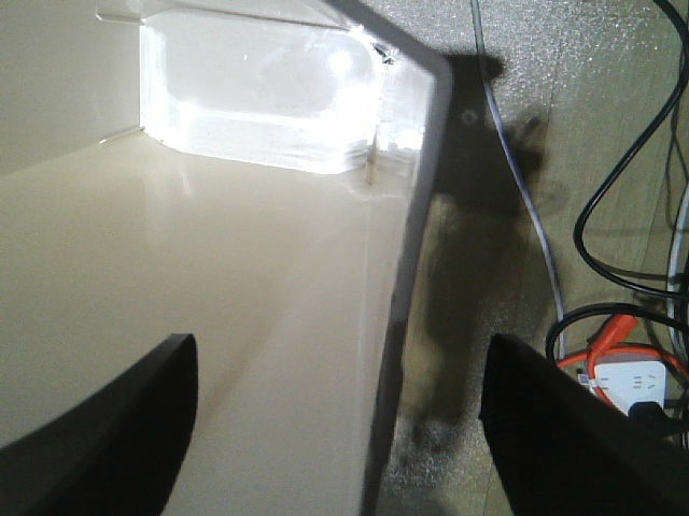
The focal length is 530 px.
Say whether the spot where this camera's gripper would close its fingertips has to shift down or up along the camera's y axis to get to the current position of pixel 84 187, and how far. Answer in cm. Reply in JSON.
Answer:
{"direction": "up", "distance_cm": 7.1}

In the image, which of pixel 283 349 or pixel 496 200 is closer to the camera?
pixel 283 349

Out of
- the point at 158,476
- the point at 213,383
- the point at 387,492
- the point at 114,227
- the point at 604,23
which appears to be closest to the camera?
the point at 158,476

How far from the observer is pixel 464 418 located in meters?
0.634

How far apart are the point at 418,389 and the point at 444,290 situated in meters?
0.129

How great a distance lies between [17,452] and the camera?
72 millimetres

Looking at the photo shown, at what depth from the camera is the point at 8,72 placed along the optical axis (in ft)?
1.167

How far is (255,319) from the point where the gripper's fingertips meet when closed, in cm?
16.3

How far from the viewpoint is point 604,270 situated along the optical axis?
1.882ft

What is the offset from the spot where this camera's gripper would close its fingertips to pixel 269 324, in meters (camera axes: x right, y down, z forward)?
(-0.039, 0.012, 0.150)

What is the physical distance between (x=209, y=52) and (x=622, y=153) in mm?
424

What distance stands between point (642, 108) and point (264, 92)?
37.2cm

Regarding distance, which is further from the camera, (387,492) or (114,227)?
(387,492)

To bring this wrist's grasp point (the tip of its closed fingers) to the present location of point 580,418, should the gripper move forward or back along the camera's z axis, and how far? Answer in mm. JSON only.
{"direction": "back", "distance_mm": 37}

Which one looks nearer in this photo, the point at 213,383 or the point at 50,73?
the point at 213,383

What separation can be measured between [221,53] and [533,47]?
0.999 feet

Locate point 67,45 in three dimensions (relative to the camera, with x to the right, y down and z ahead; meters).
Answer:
(-0.213, -0.149, 0.410)

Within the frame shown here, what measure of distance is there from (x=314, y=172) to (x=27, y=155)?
10.33 inches

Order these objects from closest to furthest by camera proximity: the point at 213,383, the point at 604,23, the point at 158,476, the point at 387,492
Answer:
the point at 158,476 < the point at 213,383 < the point at 604,23 < the point at 387,492

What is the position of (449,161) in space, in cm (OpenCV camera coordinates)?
(10.5, -8.1, 54.7)

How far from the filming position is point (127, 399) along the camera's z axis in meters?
0.087

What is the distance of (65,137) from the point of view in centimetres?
45.1

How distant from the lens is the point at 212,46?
540 mm

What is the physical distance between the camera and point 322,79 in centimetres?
54.2

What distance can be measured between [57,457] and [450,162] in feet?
1.673

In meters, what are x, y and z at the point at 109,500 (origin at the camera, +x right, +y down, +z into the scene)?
(-0.033, 0.037, 0.076)

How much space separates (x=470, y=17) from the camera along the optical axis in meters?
0.508
